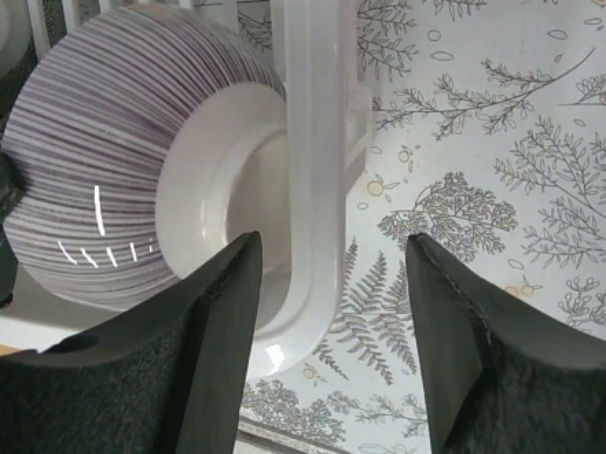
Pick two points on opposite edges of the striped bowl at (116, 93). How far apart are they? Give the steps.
Real span ≈ 10.0 cm
Opposite edges: (40, 283), (205, 22)
Apparent span = √((205 − 40)² + (283 − 22)²) = 309 px
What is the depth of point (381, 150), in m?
0.306
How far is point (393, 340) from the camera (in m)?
0.338
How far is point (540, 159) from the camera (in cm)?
27.9
